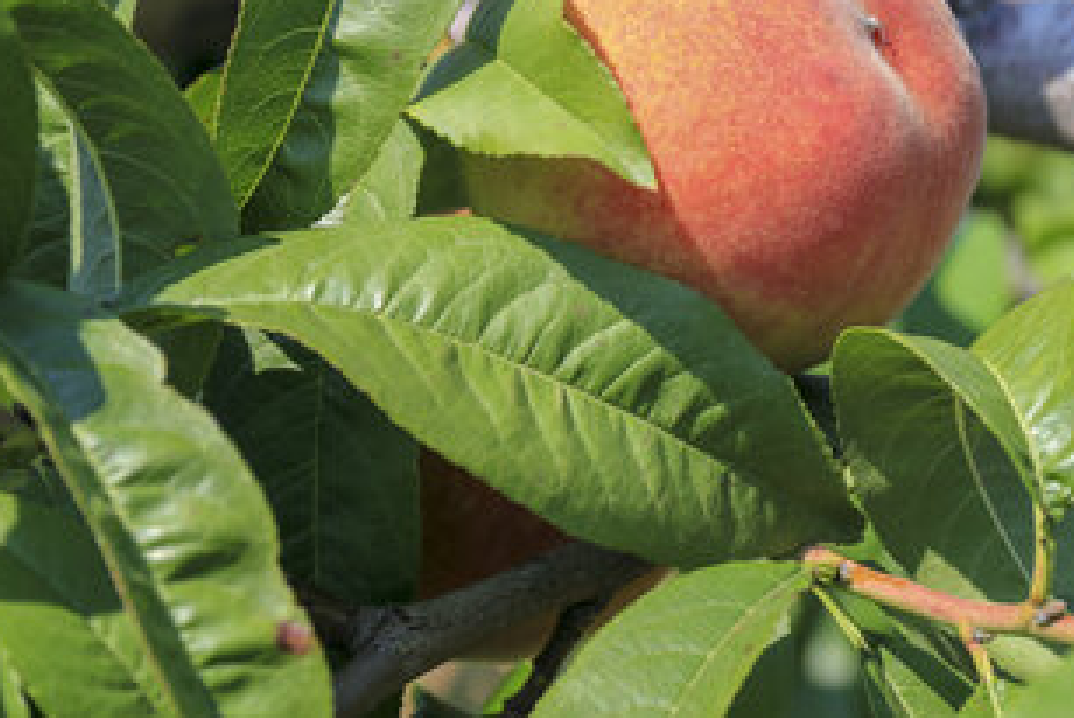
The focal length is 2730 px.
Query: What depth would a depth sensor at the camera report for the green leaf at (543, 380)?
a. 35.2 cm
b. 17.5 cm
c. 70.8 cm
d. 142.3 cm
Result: a.
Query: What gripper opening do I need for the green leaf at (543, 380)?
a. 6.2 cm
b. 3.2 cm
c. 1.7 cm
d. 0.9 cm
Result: b.
